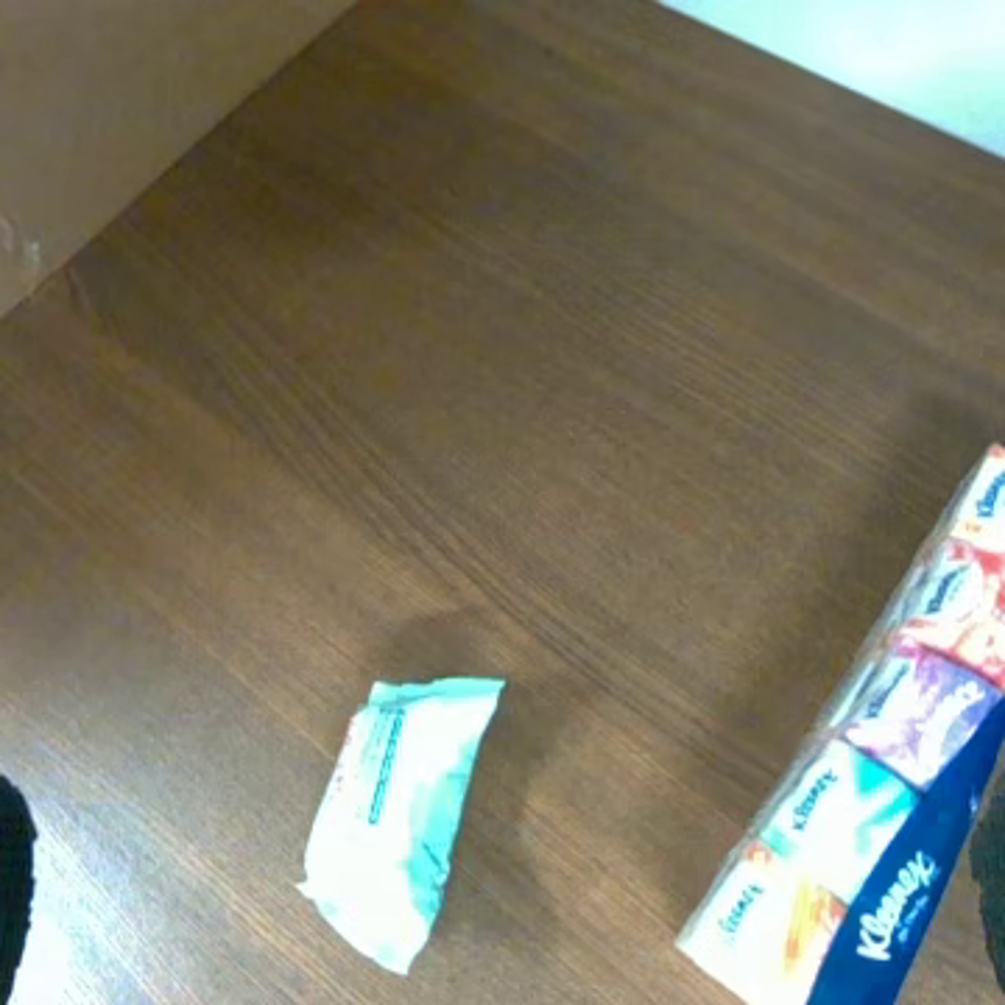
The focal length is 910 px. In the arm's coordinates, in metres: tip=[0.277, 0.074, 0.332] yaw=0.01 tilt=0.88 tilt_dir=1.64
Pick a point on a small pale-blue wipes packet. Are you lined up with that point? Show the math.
Small pale-blue wipes packet: pixel (403, 819)
Where the gripper would land if lowered vertically: (582, 895)
Gap right in the picture ≈ -0.075 m
Gap up in the picture ≈ 0.028 m
Picture right, in the arm's axes = (cos(yaw), sin(yaw)) = (cos(0.01), sin(0.01)) = (1.000, 0.010)
Picture up, in the arm's axes = (-sin(yaw), cos(yaw)) = (-0.010, 1.000)
Move = gap right * picture right + gap up * picture up = -0.075 * (1.000, 0.010) + 0.028 * (-0.010, 1.000) = (-0.075, 0.027) m
New position = tip + move = (0.277, 0.074) + (-0.075, 0.027) = (0.202, 0.101) m
Distance to move = sqrt((-0.075)^2 + 0.027^2) = 0.080 m
Lined up (within 0.02 m)? 0.080 >= 0.02, so no
